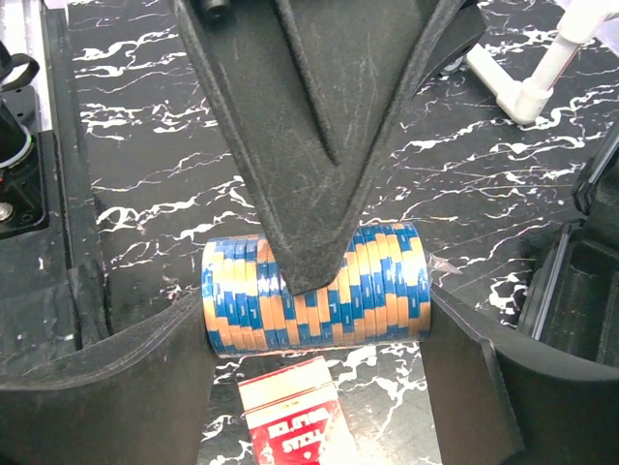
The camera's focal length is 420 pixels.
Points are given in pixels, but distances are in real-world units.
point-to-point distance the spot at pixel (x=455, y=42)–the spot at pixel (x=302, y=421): 25 cm.
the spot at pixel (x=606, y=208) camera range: 35 cm.
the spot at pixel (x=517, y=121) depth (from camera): 48 cm.
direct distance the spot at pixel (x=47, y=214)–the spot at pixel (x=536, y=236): 47 cm.
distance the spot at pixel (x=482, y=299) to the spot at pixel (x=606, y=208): 13 cm.
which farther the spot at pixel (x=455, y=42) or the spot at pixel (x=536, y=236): The spot at pixel (x=536, y=236).
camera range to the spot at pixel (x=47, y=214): 40 cm.
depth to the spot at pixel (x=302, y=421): 29 cm.
